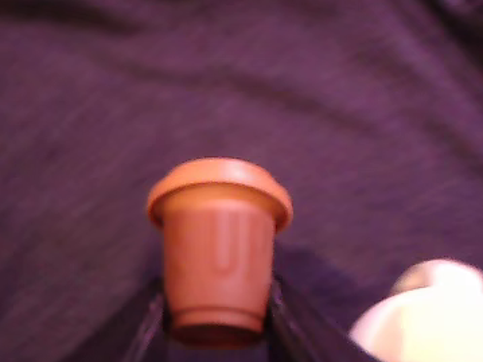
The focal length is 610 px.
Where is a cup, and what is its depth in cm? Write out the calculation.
Location: (219, 210)
Edge pixels: (219, 159), (219, 347)
Size in pixels = 347 - 159 = 188 px
Actual size ≈ 3.7 cm
Distance from the camera = focal length · actual size / size in pixels = 610 · 3.7 / 188 = 12.0 cm
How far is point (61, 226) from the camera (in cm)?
26.0
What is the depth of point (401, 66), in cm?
37.9
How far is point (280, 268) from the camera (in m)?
0.273
